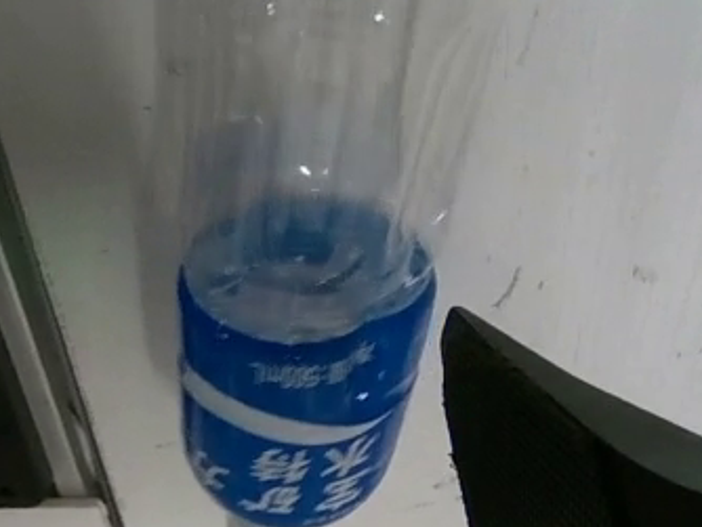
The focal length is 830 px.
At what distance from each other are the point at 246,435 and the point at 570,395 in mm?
110

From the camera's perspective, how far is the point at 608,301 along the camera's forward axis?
0.858 ft

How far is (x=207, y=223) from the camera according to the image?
9.34 inches

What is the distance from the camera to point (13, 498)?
0.302 meters

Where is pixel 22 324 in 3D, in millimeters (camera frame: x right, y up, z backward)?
(-107, -20, -259)

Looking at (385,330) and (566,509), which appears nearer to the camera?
(566,509)

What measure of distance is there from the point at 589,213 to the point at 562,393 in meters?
0.147

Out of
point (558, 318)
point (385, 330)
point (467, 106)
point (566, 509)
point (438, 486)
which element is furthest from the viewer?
point (438, 486)

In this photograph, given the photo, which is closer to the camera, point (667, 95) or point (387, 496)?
point (667, 95)

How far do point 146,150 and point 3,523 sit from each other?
0.589 ft

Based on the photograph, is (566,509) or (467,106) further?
(467,106)

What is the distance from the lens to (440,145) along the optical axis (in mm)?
226

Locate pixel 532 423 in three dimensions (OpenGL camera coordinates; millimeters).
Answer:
(21, -19, -101)

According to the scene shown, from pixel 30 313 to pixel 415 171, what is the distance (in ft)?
0.429

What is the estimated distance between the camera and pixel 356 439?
0.204 metres

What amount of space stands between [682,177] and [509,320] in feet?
0.212

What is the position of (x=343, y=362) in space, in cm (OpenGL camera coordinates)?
(-0.2, -2.2, -18.9)

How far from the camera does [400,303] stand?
0.646ft

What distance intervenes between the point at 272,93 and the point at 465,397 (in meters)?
0.112

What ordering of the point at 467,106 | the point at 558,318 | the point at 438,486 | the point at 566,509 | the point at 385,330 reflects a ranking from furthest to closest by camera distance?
1. the point at 438,486
2. the point at 558,318
3. the point at 467,106
4. the point at 385,330
5. the point at 566,509

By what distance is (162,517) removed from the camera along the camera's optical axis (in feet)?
1.049

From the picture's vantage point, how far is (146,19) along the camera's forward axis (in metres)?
0.201

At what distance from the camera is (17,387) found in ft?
0.897
